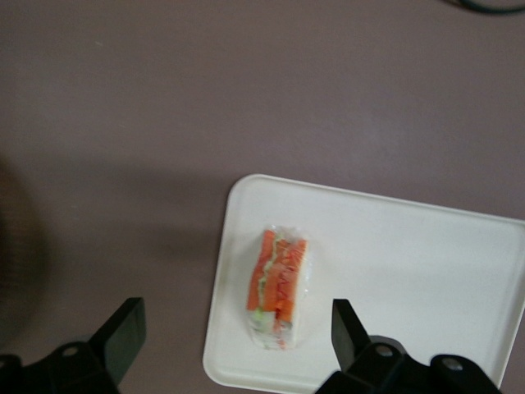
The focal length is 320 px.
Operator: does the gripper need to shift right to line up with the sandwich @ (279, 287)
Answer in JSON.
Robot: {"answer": true}
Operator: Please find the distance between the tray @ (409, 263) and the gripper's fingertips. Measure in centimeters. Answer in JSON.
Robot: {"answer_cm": 28.8}
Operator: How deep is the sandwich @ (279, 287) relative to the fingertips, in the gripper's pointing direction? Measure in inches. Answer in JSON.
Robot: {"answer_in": 6.8}
